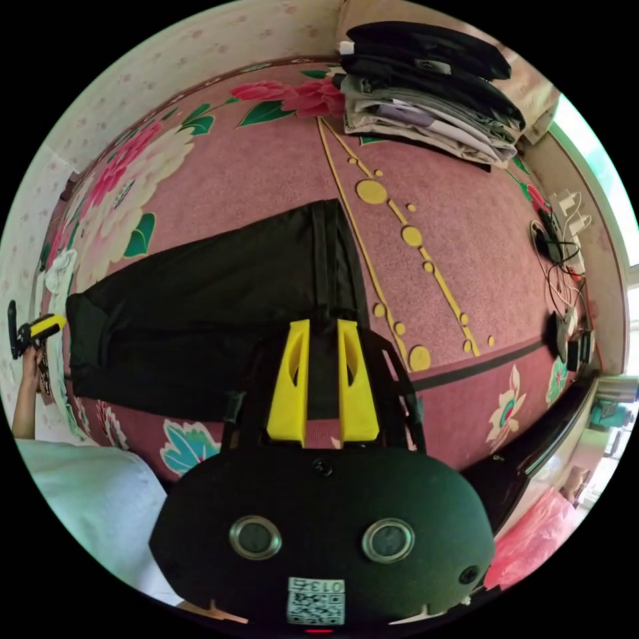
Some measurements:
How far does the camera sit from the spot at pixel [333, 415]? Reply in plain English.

Maybe 26.3 centimetres.

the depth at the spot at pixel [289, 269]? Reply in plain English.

About 28.2 centimetres from the camera.

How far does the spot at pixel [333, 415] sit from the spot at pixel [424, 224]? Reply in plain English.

About 37.4 centimetres.

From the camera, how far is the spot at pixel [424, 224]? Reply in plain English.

It's 29.3 centimetres away.

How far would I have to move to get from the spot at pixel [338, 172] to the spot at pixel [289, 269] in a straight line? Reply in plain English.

I get 24.8 centimetres.

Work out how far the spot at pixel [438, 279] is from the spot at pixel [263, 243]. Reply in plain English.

Just about 30.9 centimetres.

